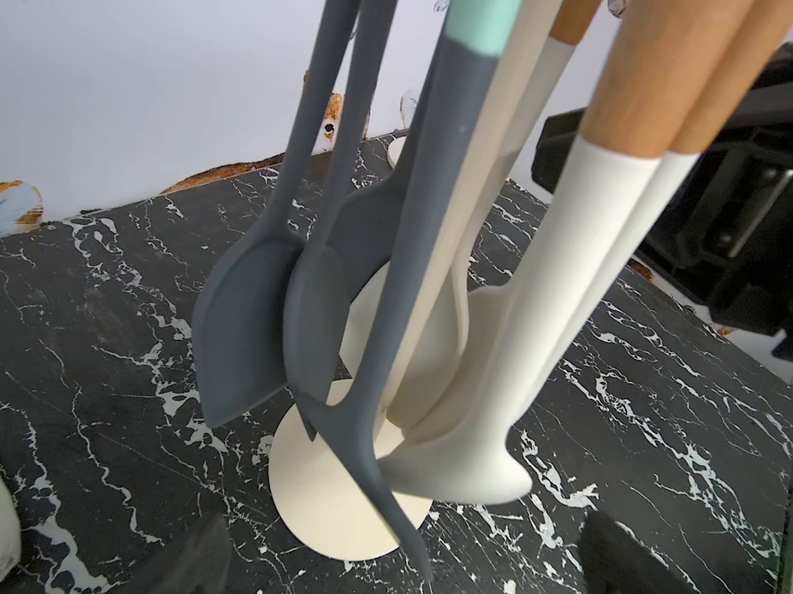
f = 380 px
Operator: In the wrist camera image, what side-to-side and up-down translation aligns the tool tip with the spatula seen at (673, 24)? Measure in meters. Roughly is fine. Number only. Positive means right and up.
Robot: (0.04, 0.10)
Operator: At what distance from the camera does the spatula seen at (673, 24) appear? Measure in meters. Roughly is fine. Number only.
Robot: 0.05
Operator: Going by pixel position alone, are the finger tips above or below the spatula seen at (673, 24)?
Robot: below
